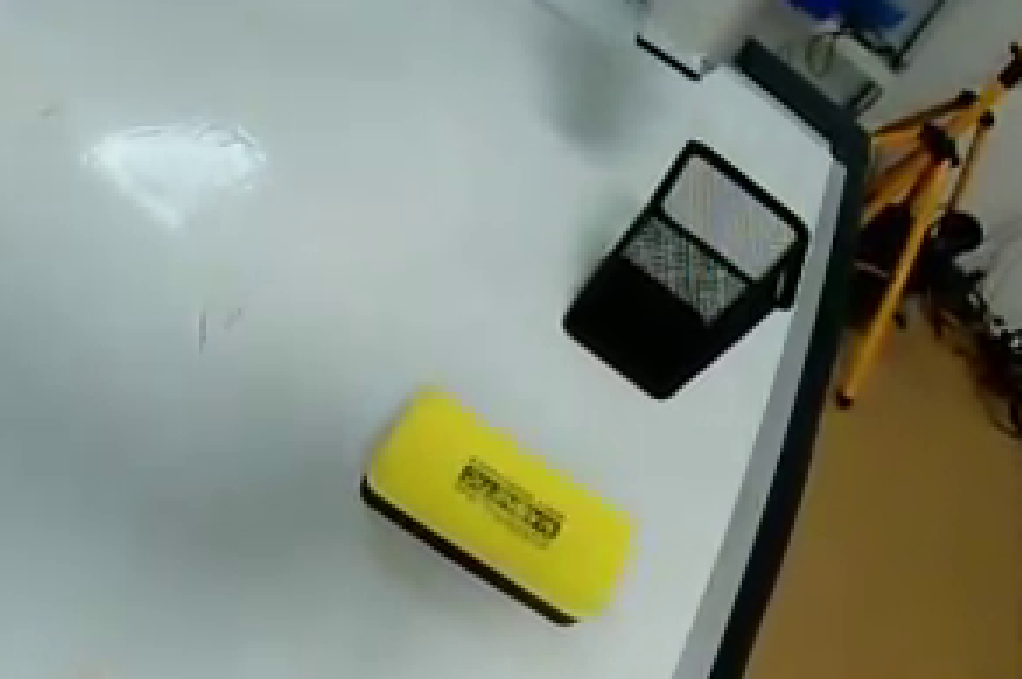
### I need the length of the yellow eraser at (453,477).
About 112 mm.

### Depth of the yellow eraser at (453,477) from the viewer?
About 294 mm.

